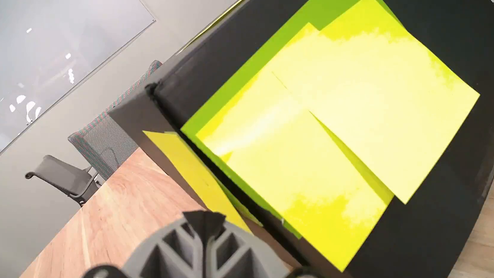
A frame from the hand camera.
(1) need distance the box at (x=407, y=256) to the yellow-green sticky note at (x=375, y=85)
Roughly is fine.
Solution: about 0.07 m
(2) What's the depth to the yellow-green sticky note at (x=375, y=85)? Roughly is fine.
Solution: about 0.12 m
(3) Looking at the picture, what's the actual width of the yellow-green sticky note at (x=375, y=85)? Roughly is fine.
Solution: about 0.07 m
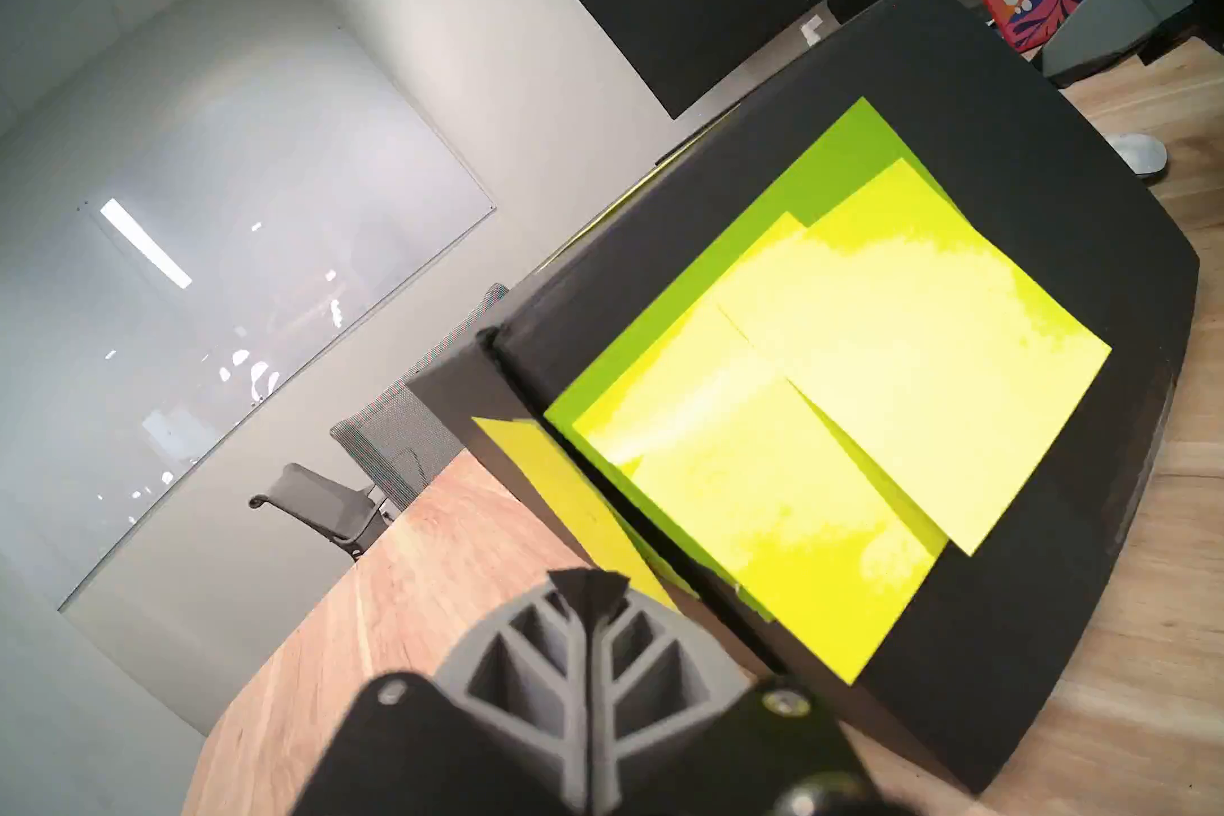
(4) What's the depth to the yellow-green sticky note at (x=913, y=331)? Roughly is fine.
Solution: about 0.12 m
